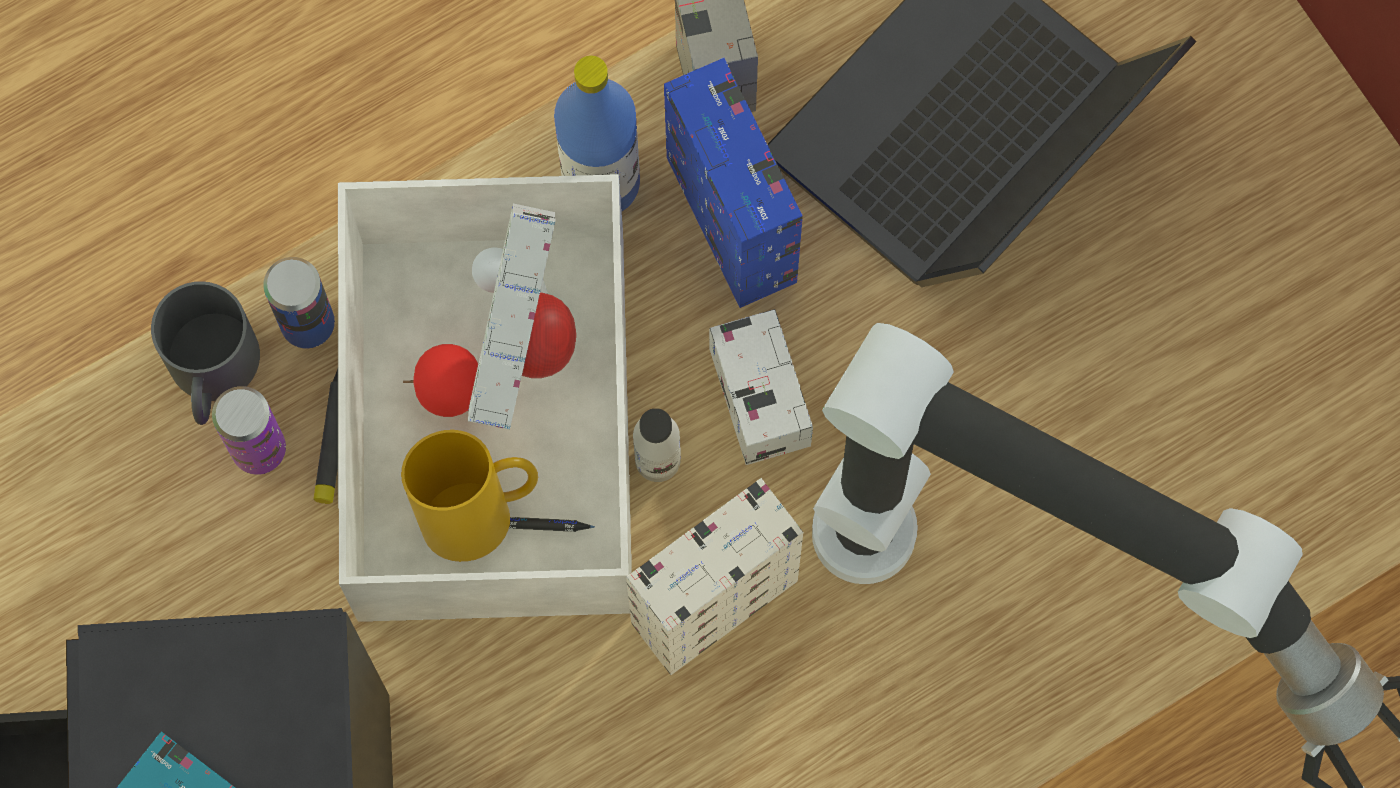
Input: Determine the distance from point (802, 454) to the box near (718, 40). (Unit: feet)
Output: approx. 1.3 ft
Input: For this image, is the bottle near (598, 128) less than 5 ft away from the camera? (yes/no)
Output: no
Input: What's the z-distance of the box near (718, 40) from the camera? (Unit: feet)
Output: approx. 10.4 ft
Input: Could you estimate how far the mug near (205, 342) is from the camera? (Unit: feet)
Output: approx. 10.7 ft
Input: In this picture, how far from the camera is point (802, 454)? (Unit: feet)
Output: approx. 10.6 ft
Input: depth from camera for point (249, 667)
(Unit: feet)
Output: approx. 9.1 ft
